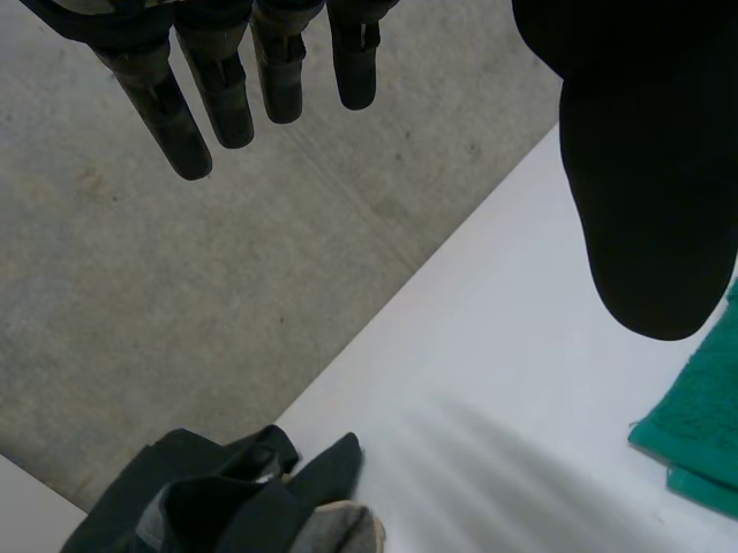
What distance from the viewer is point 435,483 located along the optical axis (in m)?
0.333

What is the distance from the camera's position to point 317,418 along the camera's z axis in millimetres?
570

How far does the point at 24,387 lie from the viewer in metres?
0.573

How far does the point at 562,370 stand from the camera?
0.330 metres

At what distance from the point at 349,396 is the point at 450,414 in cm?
19.5

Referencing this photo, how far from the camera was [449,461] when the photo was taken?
34.1 centimetres

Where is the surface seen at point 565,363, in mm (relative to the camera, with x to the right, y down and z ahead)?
(144, 61, 332)

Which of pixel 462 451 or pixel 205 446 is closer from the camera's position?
pixel 462 451

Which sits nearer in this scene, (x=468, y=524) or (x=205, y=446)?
(x=468, y=524)

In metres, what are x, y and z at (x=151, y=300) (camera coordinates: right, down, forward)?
(-0.298, 0.027, 0.614)

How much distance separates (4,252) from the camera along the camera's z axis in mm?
558

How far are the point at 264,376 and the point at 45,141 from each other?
1.374ft

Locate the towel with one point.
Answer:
(698,442)

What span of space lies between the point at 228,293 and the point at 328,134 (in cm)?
27.7

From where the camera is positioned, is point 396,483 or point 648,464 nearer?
point 648,464

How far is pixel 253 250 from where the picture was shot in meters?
0.653

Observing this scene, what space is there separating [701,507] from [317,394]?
49.0 cm

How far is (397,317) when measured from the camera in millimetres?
642
